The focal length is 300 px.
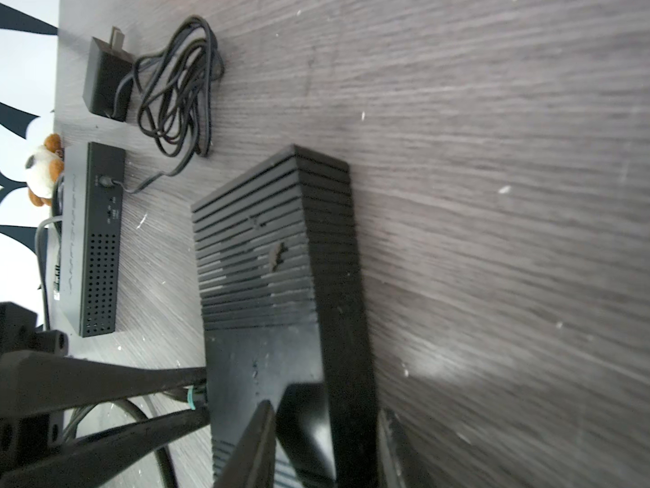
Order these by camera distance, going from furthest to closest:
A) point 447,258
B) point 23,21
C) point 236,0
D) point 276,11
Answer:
1. point 23,21
2. point 236,0
3. point 276,11
4. point 447,258

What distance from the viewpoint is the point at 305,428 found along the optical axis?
0.284ft

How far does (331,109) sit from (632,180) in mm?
92

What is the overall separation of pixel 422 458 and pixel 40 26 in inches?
31.07

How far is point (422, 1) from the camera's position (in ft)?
0.31

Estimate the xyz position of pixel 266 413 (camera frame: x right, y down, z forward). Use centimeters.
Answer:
(-1.7, 4.6, 8.7)

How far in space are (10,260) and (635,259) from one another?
0.83 metres

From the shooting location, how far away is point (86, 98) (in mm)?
266

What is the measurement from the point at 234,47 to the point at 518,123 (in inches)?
5.89

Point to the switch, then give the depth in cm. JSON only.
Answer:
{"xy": [277, 267], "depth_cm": 9.7}

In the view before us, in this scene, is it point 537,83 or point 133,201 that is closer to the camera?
point 537,83

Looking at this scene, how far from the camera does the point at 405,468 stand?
67 millimetres

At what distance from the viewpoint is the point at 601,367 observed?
0.06m

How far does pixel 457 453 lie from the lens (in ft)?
0.27

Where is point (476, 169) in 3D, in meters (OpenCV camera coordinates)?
(0.042, -0.019, 0.083)

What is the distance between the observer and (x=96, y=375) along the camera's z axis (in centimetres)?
12.2

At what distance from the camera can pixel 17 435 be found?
11.3 centimetres

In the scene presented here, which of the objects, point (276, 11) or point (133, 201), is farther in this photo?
point (133, 201)
